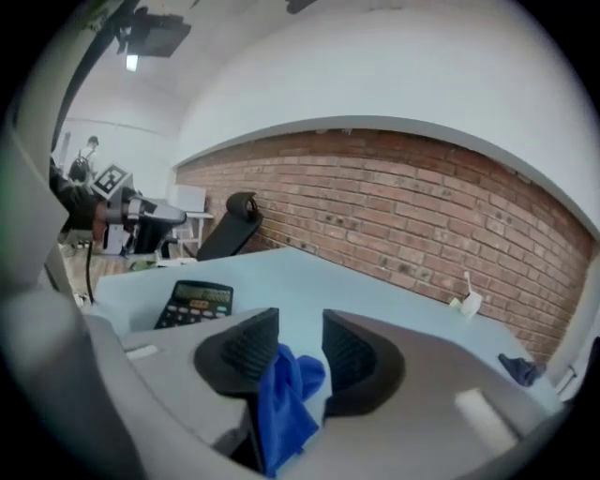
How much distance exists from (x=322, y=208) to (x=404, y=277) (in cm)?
50.4

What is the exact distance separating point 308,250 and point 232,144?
1.111 metres

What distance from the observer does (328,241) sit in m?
0.712

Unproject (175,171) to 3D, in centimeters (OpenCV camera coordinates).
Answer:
(-262.8, -147.0, 225.3)

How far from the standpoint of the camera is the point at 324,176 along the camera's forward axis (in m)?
0.699

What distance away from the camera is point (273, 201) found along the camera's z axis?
0.888 metres

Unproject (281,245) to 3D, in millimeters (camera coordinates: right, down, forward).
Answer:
(-116, 27, 870)

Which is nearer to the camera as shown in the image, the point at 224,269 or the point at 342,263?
the point at 224,269

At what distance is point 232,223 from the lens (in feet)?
2.873

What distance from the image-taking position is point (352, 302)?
396mm

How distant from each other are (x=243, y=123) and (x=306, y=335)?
49.70 inches

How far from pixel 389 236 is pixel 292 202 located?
0.544 metres

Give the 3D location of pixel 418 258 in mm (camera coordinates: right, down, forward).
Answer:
(501, 74, 501)

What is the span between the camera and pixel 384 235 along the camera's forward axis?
57.3 cm

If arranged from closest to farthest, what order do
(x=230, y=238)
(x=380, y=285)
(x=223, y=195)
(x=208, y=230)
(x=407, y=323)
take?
(x=407, y=323) → (x=380, y=285) → (x=230, y=238) → (x=223, y=195) → (x=208, y=230)

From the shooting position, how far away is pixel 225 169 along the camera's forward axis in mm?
1189

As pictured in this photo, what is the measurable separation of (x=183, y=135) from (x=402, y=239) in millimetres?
3346

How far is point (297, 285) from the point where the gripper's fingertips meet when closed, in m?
0.342

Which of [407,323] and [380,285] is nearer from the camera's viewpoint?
[407,323]

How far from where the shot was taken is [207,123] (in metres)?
1.167

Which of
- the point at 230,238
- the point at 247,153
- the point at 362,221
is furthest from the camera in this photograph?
the point at 247,153

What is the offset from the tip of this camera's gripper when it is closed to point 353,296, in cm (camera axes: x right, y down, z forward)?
(18.0, 12.9, 32.3)

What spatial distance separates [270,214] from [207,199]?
3.388ft

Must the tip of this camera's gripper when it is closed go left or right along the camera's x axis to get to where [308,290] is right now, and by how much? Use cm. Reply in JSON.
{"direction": "right", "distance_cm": 3.3}

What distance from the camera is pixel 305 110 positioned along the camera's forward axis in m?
0.571

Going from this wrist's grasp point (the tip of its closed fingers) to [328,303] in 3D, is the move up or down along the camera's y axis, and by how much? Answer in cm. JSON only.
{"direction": "down", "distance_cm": 12.2}

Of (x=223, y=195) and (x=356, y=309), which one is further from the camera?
(x=223, y=195)
